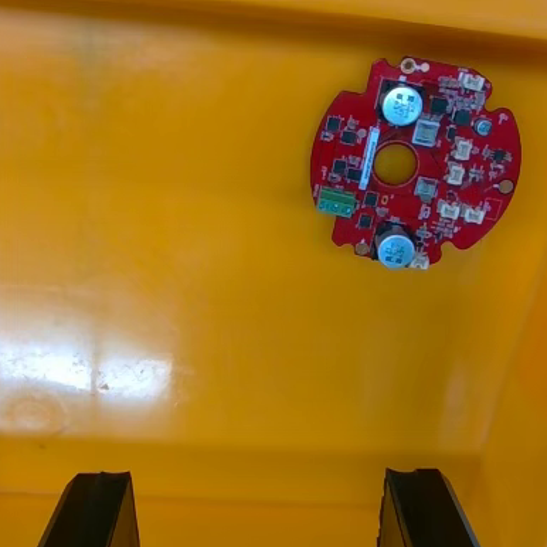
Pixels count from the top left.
Could you tell me the width of the circuit board? Roughly is fine.
=> Approx. 9 cm.
i need the depth for the circuit board
Roughly is fine.
=> Approx. 24 cm.
Give me the range from the camera to the yellow bin. Roughly is fine.
=> Approx. 23 cm.
